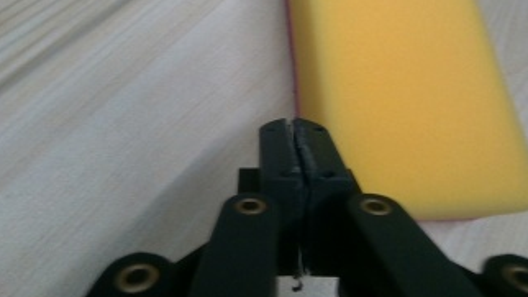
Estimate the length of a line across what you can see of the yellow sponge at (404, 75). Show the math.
True size ≈ 7.6 cm
Edges: (299, 113), (489, 45)
Size in the image = √((489 − 299)² + (113 − 45)²) = 202 px
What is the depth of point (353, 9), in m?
0.129
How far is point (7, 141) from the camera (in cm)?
12.0
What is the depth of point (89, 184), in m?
0.120
